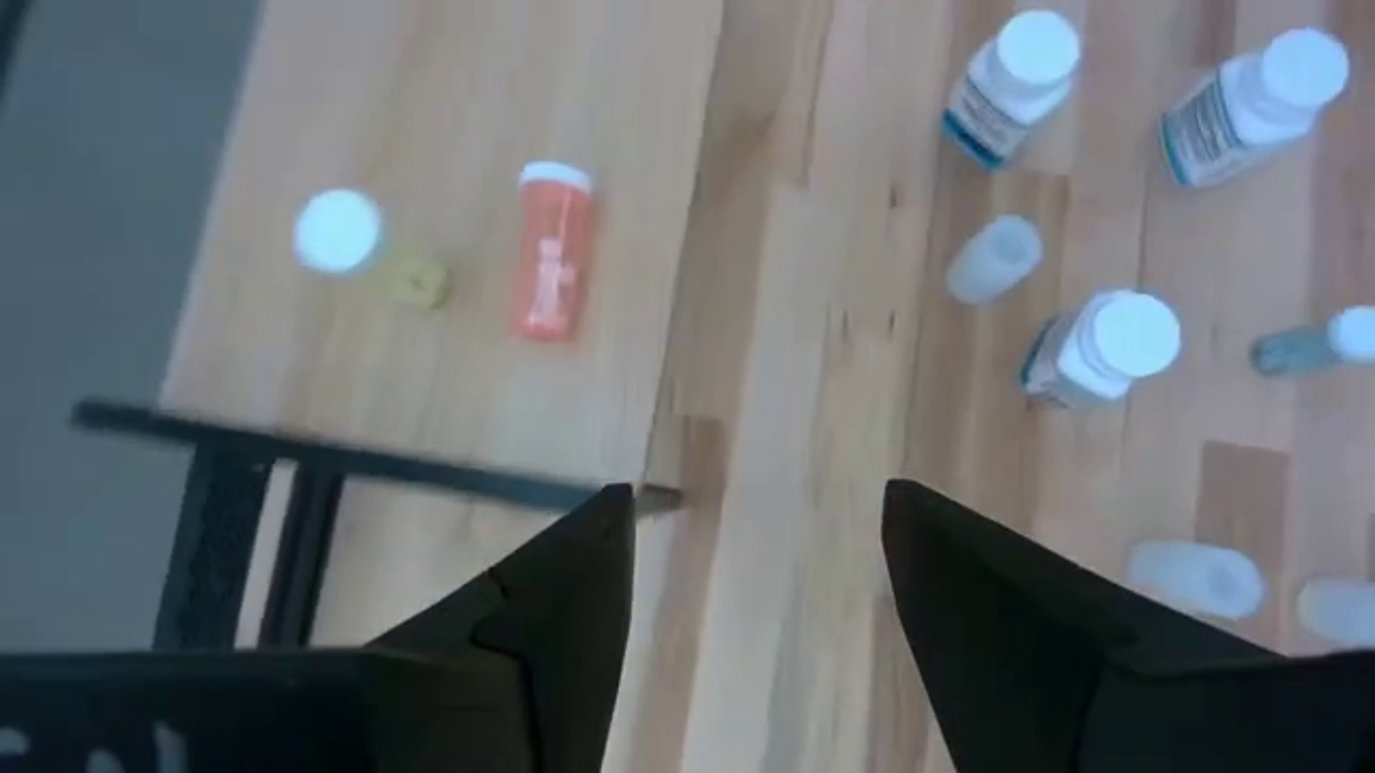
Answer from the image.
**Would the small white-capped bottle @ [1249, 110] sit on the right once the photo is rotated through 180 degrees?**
no

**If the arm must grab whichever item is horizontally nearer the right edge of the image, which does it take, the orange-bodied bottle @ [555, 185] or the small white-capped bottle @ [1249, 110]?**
the small white-capped bottle

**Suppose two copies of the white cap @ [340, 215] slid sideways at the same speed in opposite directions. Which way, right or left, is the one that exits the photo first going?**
left

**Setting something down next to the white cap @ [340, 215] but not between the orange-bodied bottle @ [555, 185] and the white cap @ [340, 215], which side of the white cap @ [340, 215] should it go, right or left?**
left

